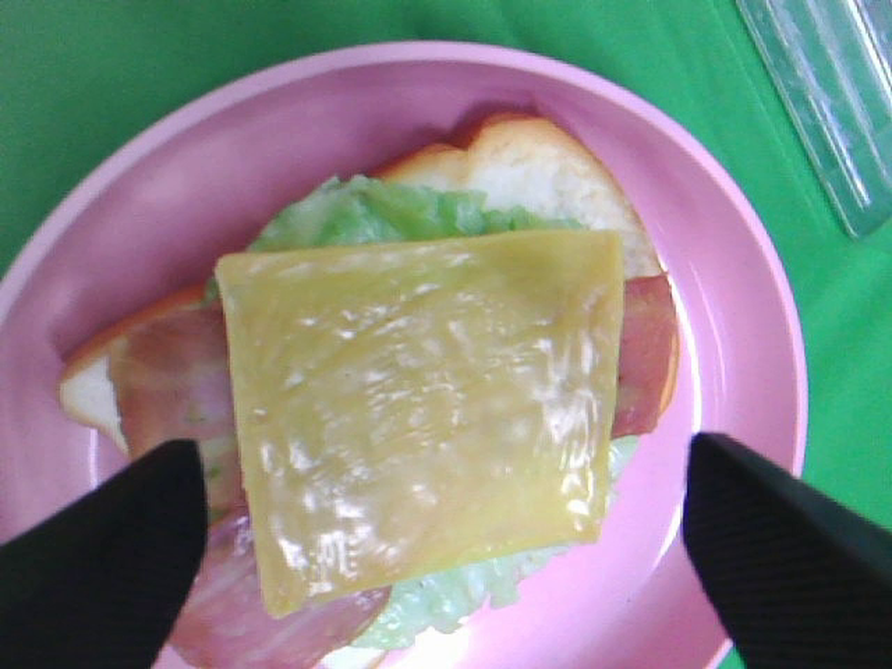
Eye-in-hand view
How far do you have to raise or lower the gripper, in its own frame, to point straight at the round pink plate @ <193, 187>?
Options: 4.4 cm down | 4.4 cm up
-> 4.4 cm up
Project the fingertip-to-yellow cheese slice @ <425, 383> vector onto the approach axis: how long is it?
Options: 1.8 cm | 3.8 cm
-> 3.8 cm
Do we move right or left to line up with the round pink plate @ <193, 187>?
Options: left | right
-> left
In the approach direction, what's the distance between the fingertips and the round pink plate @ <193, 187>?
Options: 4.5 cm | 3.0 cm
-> 4.5 cm
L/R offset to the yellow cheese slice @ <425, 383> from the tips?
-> 0.3 cm to the left
